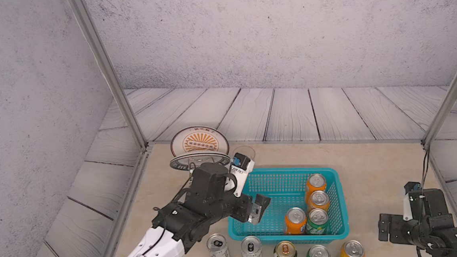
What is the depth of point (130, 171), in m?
1.198
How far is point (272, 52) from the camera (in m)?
0.979
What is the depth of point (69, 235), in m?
0.823
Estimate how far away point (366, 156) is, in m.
1.196
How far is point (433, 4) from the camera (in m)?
0.870
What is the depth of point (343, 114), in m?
1.163
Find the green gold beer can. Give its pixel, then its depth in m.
(284, 252), 0.812 m
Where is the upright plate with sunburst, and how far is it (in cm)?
(188, 139), 103.4 cm
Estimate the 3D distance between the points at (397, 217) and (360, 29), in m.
0.579
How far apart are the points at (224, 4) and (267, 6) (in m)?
0.124
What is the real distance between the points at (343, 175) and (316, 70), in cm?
39.7
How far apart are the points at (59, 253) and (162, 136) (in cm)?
59.3
